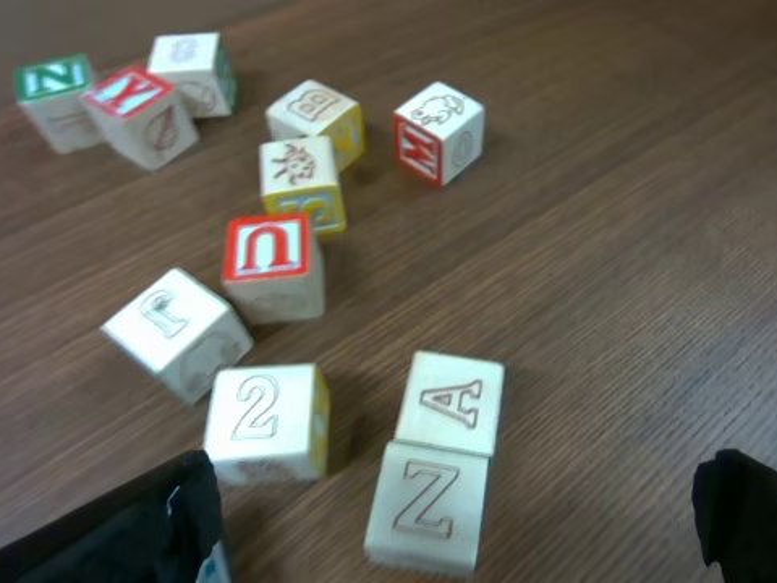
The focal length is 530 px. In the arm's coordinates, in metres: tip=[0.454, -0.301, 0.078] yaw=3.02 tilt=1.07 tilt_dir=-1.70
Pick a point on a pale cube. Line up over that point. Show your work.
Pale cube: at (429, 493)
Going straight down, the gripper lands at: (458, 536)
Error right in the image ≈ -0.008 m
Error up in the image ≈ 0.011 m
Image right, in the arm's axes = (cos(yaw), sin(yaw)) = (cos(3.02), sin(3.02)) = (-0.993, 0.121)
Image up, in the arm's axes = (-sin(yaw), cos(yaw)) = (-0.121, -0.993)
Move = error right × image right + error up × image up = -0.008 × (-0.993, 0.121) + 0.011 × (-0.121, -0.993) = (0.007, -0.012) m
Goal = tip + move = (0.454, -0.301) + (0.007, -0.012) = (0.461, -0.313) m
Distance to move = √(0.007² + (-0.012)²) = 0.014 m
Lined up before the move (within 0.02 m)? 0.014 < 0.02, so yes
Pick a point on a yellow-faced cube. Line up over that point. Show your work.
Yellow-faced cube: at (300, 188)
Going straight down, the gripper lands at: (458, 536)
Error right in the image ≈ -0.066 m
Error up in the image ≈ 0.127 m
Image right, in the arm's axes = (cos(yaw), sin(yaw)) = (cos(3.02), sin(3.02)) = (-0.993, 0.121)
Image up, in the arm's axes = (-sin(yaw), cos(yaw)) = (-0.121, -0.993)
Move = error right × image right + error up × image up = -0.066 × (-0.993, 0.121) + 0.127 × (-0.121, -0.993) = (0.050, -0.134) m
Goal = tip + move = (0.454, -0.301) + (0.050, -0.134) = (0.504, -0.435) m
Distance to move = √(0.050² + (-0.134)²) = 0.143 m
Lined up before the move (within 0.02 m)? 0.143 ≥ 0.02, so no
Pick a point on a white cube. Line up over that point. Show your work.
White cube: at (178, 329)
Going straight down, the gripper lands at: (458, 536)
Error right in the image ≈ -0.093 m
Error up in the image ≈ 0.061 m
Image right, in the arm's axes = (cos(yaw), sin(yaw)) = (cos(3.02), sin(3.02)) = (-0.993, 0.121)
Image up, in the arm's axes = (-sin(yaw), cos(yaw)) = (-0.121, -0.993)
Move = error right × image right + error up × image up = -0.093 × (-0.993, 0.121) + 0.061 × (-0.121, -0.993) = (0.085, -0.072) m
Goal = tip + move = (0.454, -0.301) + (0.085, -0.072) = (0.539, -0.373) m
Distance to move = √(0.085² + (-0.072)²) = 0.111 m
Lined up before the move (within 0.02 m)? 0.111 ≥ 0.02, so no
